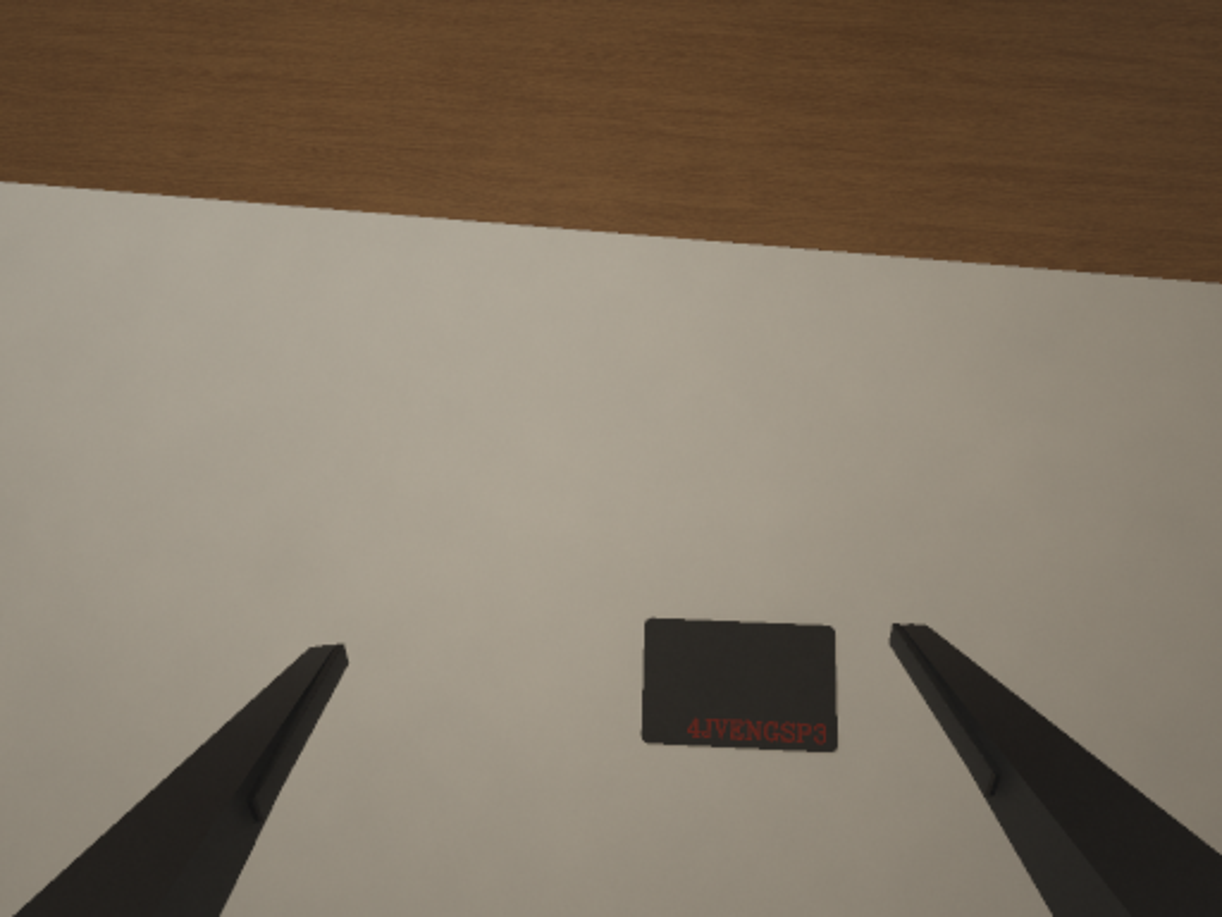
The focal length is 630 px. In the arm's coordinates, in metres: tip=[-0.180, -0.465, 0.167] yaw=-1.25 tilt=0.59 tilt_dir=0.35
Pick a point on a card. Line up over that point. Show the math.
Card: at (741, 684)
Spot straight below the gripper: (624, 602)
Offset right in the image ≈ 0.051 m
Offset up in the image ≈ -0.037 m
Image right, in the arm's axes = (cos(yaw), sin(yaw)) = (cos(-1.25), sin(-1.25)) = (0.315, -0.949)
Image up, in the arm's axes = (-sin(yaw), cos(yaw)) = (0.949, 0.315)
Move = offset right · image right + offset up · image up = 0.051 · (0.315, -0.949) + (-0.037) · (0.949, 0.315) = (-0.019, -0.060) m
New position = tip + move = (-0.180, -0.465) + (-0.019, -0.060) = (-0.199, -0.525) m
Distance to move = √((-0.019)² + (-0.060)²) = 0.063 m
Lined up to begin with (within 0.02 m)? 0.063 ≥ 0.02, so no
